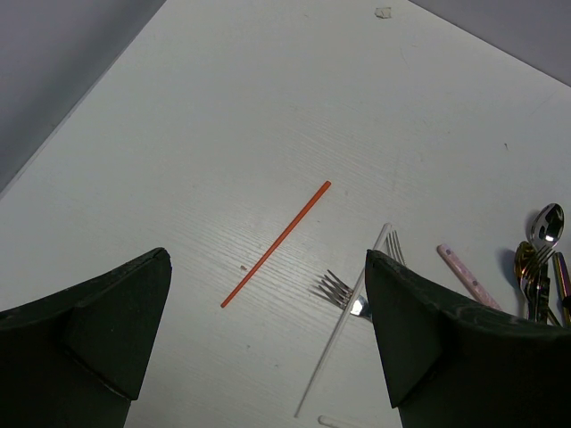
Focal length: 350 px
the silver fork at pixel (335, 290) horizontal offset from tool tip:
Right: 67 mm.
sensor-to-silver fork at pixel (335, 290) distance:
385 mm.
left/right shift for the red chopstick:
Right: 58 mm.
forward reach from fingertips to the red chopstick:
210 mm.
